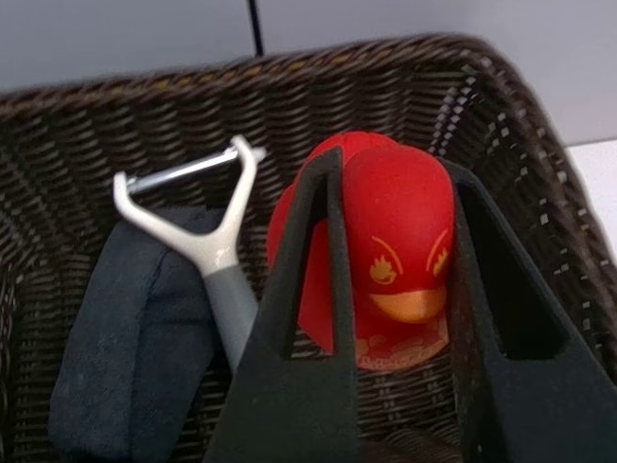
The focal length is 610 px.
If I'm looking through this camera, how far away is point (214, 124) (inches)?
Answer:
Roughly 11.4in.
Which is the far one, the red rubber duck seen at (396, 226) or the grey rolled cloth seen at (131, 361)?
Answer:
The grey rolled cloth.
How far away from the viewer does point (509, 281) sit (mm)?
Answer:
Roughly 89mm.
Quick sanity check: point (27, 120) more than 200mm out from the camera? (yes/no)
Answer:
Yes.
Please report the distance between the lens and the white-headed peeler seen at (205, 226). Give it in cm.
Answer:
Roughly 29.2cm.
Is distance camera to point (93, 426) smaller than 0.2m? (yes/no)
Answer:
No.
